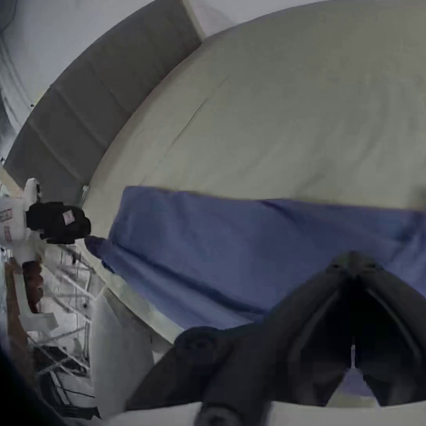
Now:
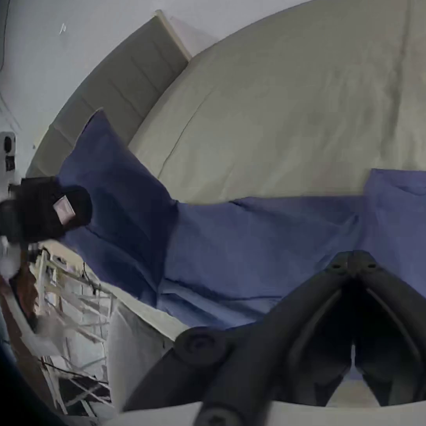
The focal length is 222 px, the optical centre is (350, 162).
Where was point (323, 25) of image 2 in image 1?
[354, 26]
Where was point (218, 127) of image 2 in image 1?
[237, 115]
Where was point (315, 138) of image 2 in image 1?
[356, 144]
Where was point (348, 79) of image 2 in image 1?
[389, 86]
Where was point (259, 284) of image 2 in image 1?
hidden
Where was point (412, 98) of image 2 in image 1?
out of view
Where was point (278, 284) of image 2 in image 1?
hidden
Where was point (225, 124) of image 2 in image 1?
[247, 113]
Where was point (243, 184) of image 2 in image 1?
[271, 183]
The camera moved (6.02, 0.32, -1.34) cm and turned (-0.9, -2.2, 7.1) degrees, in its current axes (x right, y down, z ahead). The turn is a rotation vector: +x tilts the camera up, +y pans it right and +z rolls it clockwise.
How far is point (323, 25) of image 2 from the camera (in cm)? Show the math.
Same point in image 1: (354, 26)
Lens distortion: too large to triangulate
Estimated depth ≈ 53.7 cm
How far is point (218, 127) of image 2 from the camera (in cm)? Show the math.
Same point in image 1: (237, 115)
Lens distortion: too large to triangulate
Estimated depth ≈ 38.0 cm
